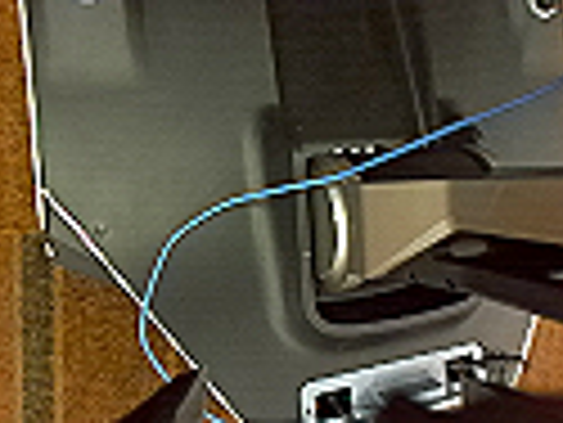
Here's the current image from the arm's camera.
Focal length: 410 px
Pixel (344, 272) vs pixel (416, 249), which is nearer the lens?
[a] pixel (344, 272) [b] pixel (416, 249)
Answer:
[b] pixel (416, 249)
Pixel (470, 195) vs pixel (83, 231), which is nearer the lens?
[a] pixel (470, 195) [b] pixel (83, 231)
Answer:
[a] pixel (470, 195)
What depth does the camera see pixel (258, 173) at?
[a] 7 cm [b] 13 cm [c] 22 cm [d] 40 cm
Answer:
[d] 40 cm
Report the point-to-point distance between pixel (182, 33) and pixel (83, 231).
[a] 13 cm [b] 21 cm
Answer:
[b] 21 cm
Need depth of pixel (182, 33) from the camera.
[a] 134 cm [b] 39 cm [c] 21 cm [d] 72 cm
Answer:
[b] 39 cm
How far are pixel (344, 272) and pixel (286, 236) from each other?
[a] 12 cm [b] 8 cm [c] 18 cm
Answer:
[b] 8 cm
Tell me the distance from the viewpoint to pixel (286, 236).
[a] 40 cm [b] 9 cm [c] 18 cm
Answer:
[a] 40 cm
